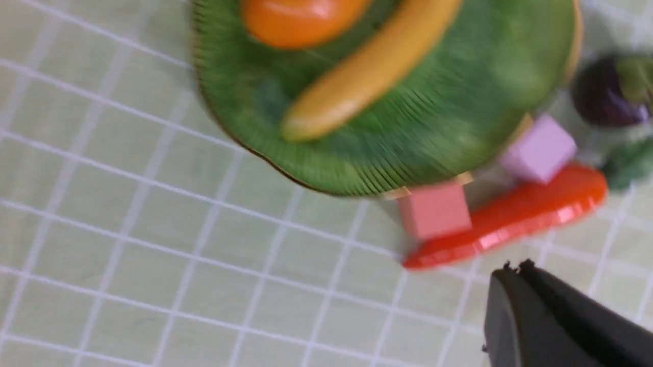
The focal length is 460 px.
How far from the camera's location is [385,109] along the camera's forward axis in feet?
1.073

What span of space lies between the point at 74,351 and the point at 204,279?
0.094m

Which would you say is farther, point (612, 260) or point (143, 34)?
point (612, 260)

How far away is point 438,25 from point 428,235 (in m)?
0.129

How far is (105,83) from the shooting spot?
301 millimetres

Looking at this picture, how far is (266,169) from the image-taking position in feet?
1.038

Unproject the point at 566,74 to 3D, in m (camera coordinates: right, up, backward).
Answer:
(0.151, 0.077, -0.306)

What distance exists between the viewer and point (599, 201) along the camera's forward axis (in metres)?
0.305

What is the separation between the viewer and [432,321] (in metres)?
0.336

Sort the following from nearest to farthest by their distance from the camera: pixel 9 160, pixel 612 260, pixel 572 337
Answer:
pixel 572 337 < pixel 9 160 < pixel 612 260

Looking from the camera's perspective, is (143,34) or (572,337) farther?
(143,34)

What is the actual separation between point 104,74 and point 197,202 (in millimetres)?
101

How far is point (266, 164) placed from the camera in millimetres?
316

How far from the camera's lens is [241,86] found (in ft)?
0.978

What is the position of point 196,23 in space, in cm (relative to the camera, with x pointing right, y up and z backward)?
(-8.1, 9.8, -26.9)

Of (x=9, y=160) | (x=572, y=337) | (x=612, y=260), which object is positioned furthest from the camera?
(x=612, y=260)

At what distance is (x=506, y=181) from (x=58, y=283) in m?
0.313

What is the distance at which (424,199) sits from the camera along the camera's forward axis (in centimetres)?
29.7

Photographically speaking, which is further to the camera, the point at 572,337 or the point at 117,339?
the point at 117,339

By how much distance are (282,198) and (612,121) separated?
231 millimetres

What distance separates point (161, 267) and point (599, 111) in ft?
1.026

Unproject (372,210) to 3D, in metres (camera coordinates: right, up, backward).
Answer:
(0.025, -0.013, -0.328)

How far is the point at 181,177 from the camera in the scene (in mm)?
309
